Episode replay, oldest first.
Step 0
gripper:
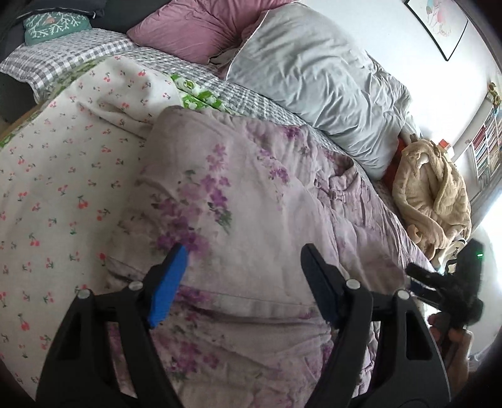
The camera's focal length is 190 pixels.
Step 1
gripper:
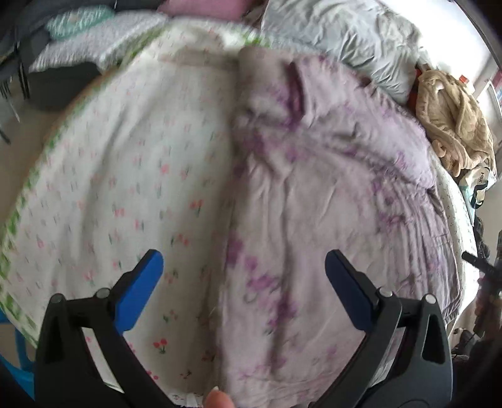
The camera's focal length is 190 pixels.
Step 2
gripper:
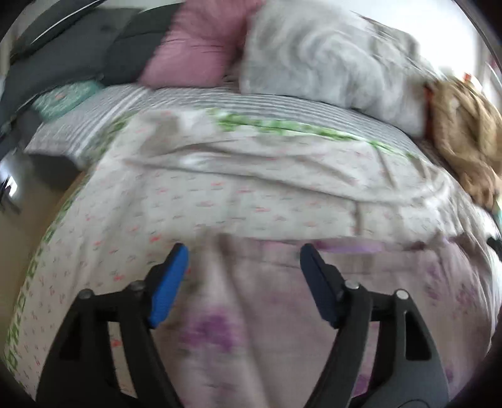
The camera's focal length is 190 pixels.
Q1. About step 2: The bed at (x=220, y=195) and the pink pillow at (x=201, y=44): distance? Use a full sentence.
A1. The Euclidean distance from the bed at (x=220, y=195) to the pink pillow at (x=201, y=44) measures 68.5 cm.

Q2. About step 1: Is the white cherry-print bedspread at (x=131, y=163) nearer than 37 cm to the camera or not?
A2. yes

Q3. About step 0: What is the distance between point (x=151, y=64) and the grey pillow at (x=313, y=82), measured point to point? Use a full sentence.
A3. The real-world distance between point (x=151, y=64) and the grey pillow at (x=313, y=82) is approximately 45.6 cm.

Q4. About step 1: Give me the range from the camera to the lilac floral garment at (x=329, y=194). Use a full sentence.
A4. Judging by eye, the lilac floral garment at (x=329, y=194) is 22.2 cm from the camera.

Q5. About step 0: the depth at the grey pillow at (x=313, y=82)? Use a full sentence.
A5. The depth of the grey pillow at (x=313, y=82) is 47.5 cm.

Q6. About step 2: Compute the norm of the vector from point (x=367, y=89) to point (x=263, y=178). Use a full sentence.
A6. The estimated distance from point (x=263, y=178) to point (x=367, y=89) is 51.2 cm.

